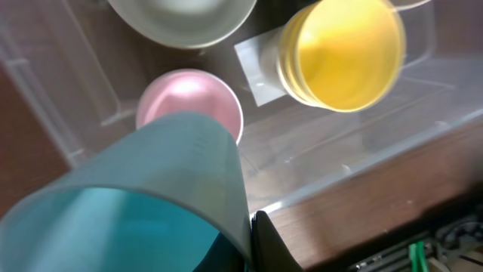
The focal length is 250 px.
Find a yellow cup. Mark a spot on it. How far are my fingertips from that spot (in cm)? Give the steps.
Where the fingertips would meet: at (240, 223), depth ≈ 9.5 cm
Yellow cup: at (343, 42), depth ≈ 20.4 cm
Ahead = object depth - fingertip depth = 20.4 - 9.5 = 10.9 cm
Right of the fingertips ≈ 8.4 cm
Down from the fingertips ≈ -11.2 cm
Straight-line distance = sqrt(ahead^2 + right^2 + down^2) = sqrt(10.9^2 + 8.4^2 + (-11.2)^2) = 17.7 cm
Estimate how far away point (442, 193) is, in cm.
37.7
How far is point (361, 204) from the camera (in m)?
0.351
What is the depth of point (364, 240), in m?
0.370
